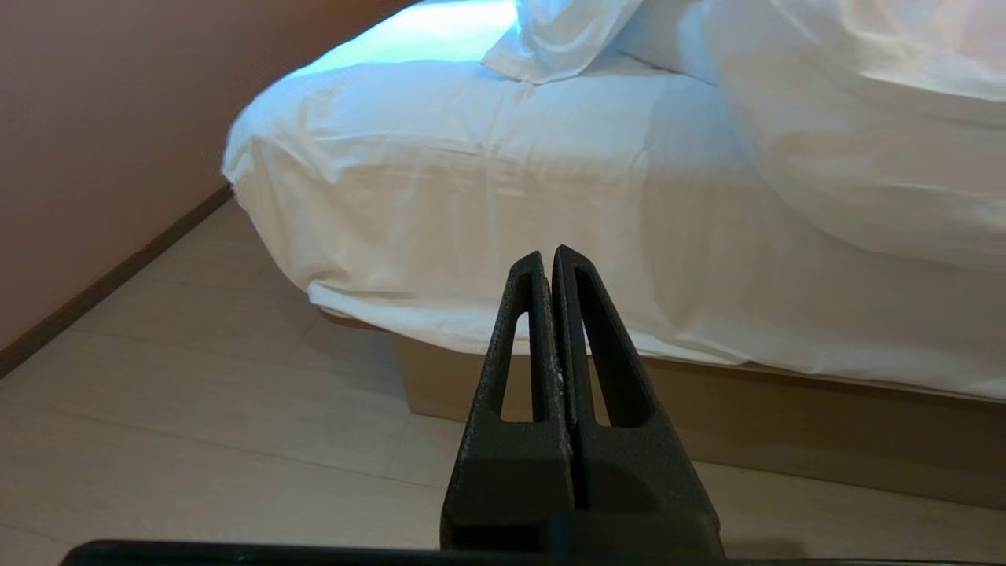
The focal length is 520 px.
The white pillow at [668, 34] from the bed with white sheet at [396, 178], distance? 0.353 metres
